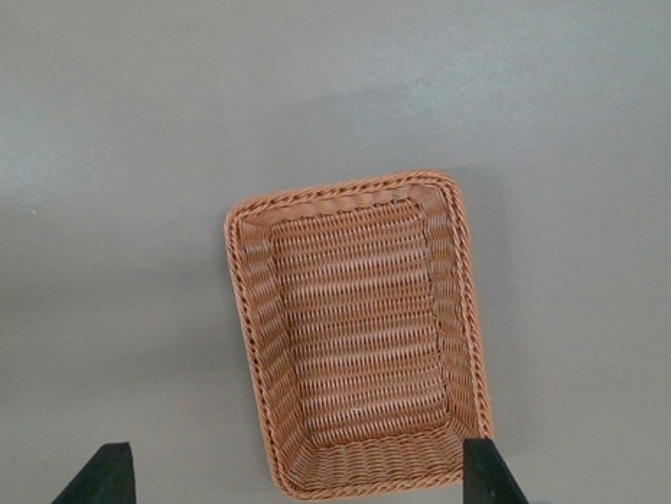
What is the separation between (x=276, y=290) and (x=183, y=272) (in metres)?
0.111

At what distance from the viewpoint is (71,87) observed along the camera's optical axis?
62.0 centimetres

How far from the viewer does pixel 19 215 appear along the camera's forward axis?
2.129 feet

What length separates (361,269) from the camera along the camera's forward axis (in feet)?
2.068

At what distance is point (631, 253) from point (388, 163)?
0.938ft

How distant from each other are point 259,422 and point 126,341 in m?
0.186

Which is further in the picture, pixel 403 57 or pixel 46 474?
pixel 46 474

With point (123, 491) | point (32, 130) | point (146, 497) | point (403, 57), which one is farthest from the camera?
point (146, 497)

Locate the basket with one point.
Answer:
(362, 468)

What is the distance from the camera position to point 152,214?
0.639m

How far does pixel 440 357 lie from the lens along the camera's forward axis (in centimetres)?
64.1

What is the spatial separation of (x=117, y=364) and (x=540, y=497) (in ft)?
1.745

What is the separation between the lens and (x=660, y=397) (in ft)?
2.097

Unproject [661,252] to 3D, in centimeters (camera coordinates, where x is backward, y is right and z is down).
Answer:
(-61.1, 36.0, 0.0)

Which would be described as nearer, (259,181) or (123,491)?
(123,491)

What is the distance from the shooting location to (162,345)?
0.666 m

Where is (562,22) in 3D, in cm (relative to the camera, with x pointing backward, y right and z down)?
(-57.7, 23.7, -24.0)

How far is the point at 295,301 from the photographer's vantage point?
2.103 feet
